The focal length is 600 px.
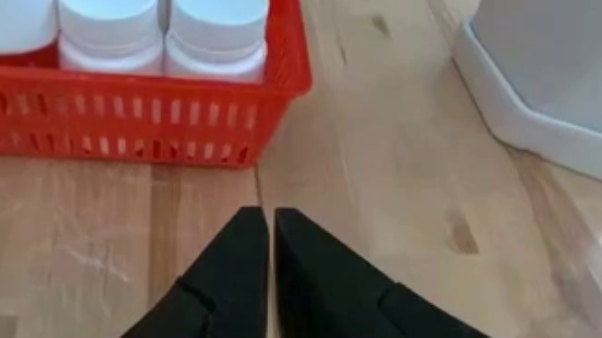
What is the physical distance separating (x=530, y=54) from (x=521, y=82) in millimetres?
14

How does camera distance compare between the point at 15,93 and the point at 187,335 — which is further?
the point at 15,93

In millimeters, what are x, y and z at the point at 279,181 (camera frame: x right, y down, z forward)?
(-10, 5, 261)

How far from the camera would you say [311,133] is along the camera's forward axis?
28.3 cm

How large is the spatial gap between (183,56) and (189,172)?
5.7cm

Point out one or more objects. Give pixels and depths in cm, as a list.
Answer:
- red basket (100, 102): 21.0 cm

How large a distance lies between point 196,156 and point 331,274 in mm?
172

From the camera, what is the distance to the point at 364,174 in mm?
273

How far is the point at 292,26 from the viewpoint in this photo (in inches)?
9.39

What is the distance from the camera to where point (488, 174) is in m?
0.287

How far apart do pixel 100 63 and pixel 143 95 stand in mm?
20

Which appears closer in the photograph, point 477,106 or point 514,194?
point 514,194

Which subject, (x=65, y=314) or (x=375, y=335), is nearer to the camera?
(x=375, y=335)

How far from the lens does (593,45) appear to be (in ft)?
0.825

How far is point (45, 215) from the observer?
22.6 centimetres

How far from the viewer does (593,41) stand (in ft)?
0.822

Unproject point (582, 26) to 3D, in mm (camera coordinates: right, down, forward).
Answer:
(111, -57, 252)

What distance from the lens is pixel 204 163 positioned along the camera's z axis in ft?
0.829
